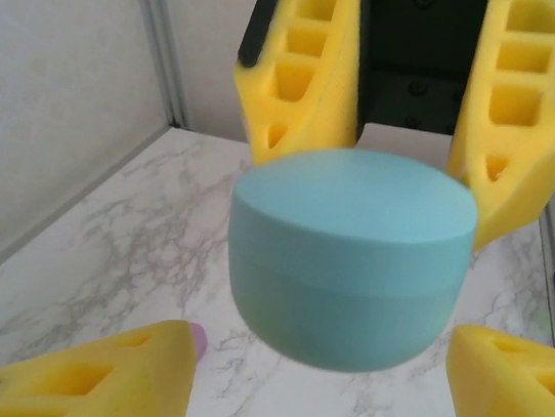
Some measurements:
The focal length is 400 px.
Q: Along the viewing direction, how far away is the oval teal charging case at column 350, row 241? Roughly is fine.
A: 5 centimetres
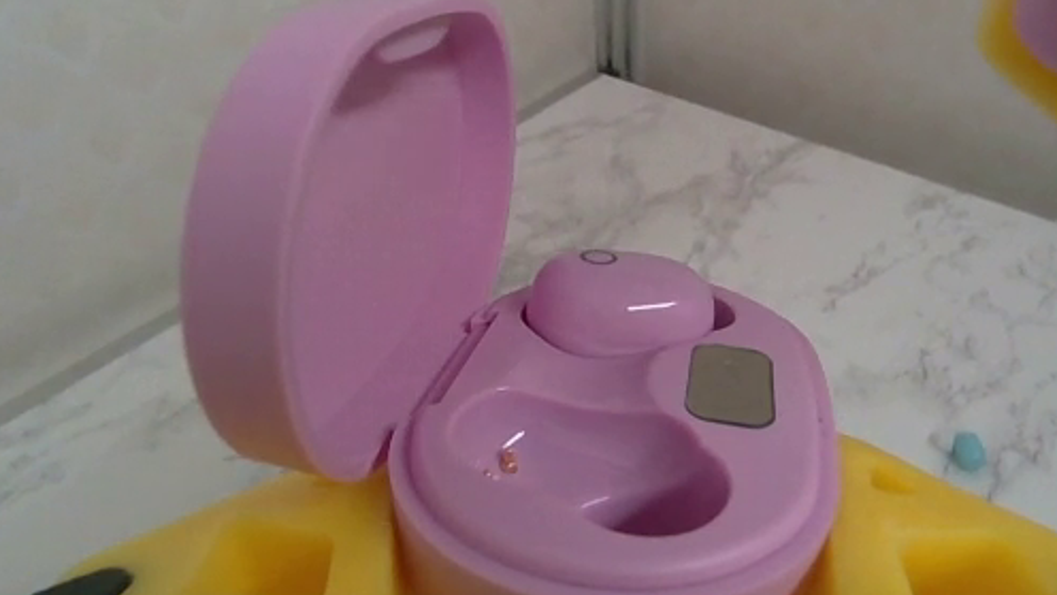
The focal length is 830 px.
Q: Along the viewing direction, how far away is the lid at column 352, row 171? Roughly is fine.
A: 8 centimetres
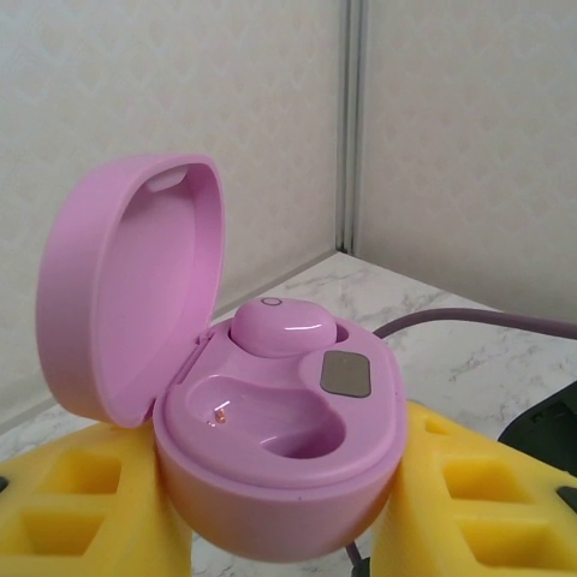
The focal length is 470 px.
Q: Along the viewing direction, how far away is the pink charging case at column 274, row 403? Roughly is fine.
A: 8 centimetres
